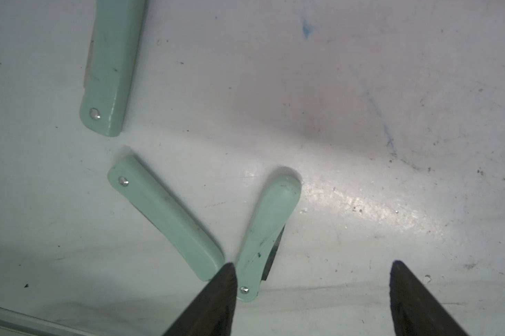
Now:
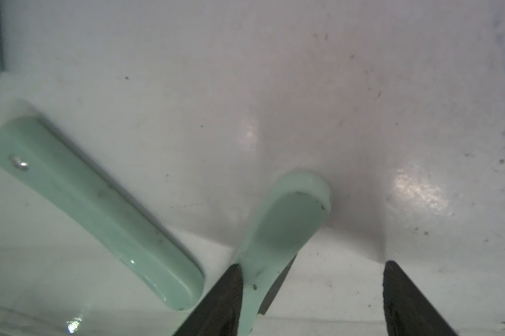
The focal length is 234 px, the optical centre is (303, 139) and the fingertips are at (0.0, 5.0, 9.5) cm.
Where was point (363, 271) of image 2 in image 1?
[328, 242]
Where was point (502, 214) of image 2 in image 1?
[401, 193]
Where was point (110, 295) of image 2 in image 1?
[157, 281]
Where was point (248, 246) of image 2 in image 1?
[254, 226]
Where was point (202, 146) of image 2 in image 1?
[226, 165]
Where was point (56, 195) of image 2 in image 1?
[140, 200]
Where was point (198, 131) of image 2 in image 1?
[223, 157]
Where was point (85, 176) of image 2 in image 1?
[157, 188]
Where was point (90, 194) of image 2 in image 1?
[160, 198]
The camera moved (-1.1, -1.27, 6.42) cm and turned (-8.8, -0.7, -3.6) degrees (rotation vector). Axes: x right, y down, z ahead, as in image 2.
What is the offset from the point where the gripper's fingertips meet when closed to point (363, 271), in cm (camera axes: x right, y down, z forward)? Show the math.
Match in image 1: (328, 242)
Lens distortion: small
Without the rotation = (328, 242) rotated by (8.8, 0.7, 3.6) degrees = (324, 203)
Parallax in y = 203 - 271 = -68 px
Pixels from centre = 203 - 139 = 64 px
Depth = (focal length · move down - pixels from centre · move ahead) / parallax = (234 · (-1.27) - 64 · 6.42) / (-68) = (-297.18 - 410.88) / (-68) = -708.06 / (-68) = 10.4 cm
Right of the camera ≈ 2.6 cm
Down from the camera ≈ 5.5 cm
Offset = (right, down, depth) - fingertips = (2.6, 5.5, 10.4) - (0.0, 5.0, 9.5) = (2.6, 0.5, 0.9) cm
Between the fingers? maybe
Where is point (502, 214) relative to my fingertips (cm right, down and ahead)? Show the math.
Match in image 1: (401, 193)
Lens distortion: small
Without the rotation = (401, 193) rotated by (8.8, 0.7, 3.6) degrees = (399, 162)
Parallax in x = 399 - 502 = -103 px
Pixels from centre = 399 - 303 = 96 px
Depth = (focal length · move right - pixels from centre · move ahead) / parallax = (234 · (-1.1) - 96 · 6.42) / (-103) = (-257.4 - 616.32) / (-103) = -873.72 / (-103) = 8.5 cm
Right of the camera ≈ 7.2 cm
Down from the camera ≈ 2.5 cm
Offset = (right, down, depth) - fingertips = (7.2, 2.5, 8.5) - (0.0, 5.0, 9.5) = (7.2, -2.5, -1.0) cm
Between the fingers? no
